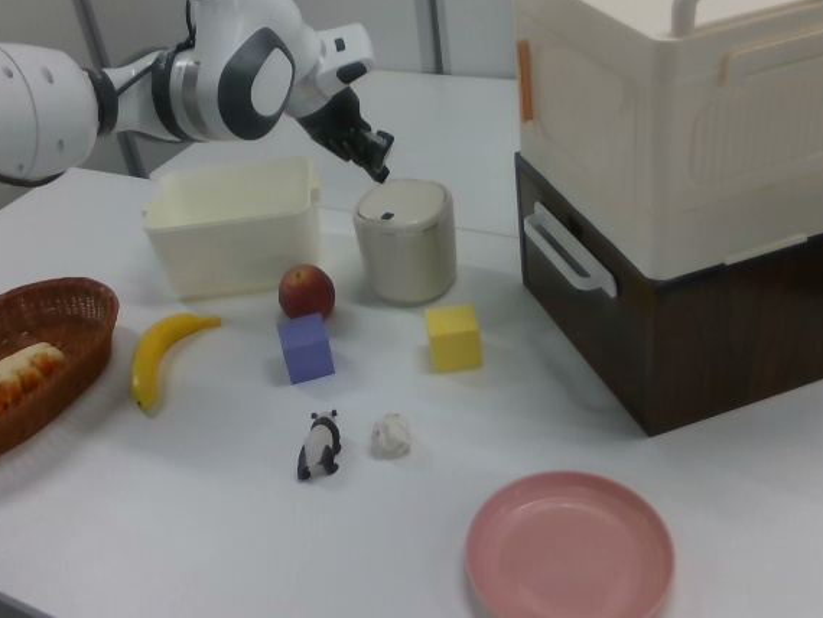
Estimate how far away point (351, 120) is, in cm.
101.9
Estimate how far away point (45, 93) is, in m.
0.659
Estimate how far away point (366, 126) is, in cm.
103.9
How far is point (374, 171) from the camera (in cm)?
111.9
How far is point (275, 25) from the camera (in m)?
0.887
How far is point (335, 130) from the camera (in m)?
1.015
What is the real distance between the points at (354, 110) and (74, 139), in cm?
39.8
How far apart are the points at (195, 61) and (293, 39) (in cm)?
10.9
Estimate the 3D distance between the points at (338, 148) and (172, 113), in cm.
25.3
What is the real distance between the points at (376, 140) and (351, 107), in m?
0.051
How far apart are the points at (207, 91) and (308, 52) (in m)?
0.138
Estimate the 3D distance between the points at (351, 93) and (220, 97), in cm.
21.3
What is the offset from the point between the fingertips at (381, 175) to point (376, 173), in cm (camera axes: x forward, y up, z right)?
-2.2, -0.1, -0.7
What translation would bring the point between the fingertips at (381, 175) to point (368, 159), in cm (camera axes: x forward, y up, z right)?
-5.2, 1.4, -1.5
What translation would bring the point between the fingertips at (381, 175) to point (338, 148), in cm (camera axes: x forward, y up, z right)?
-6.2, 2.7, -5.2
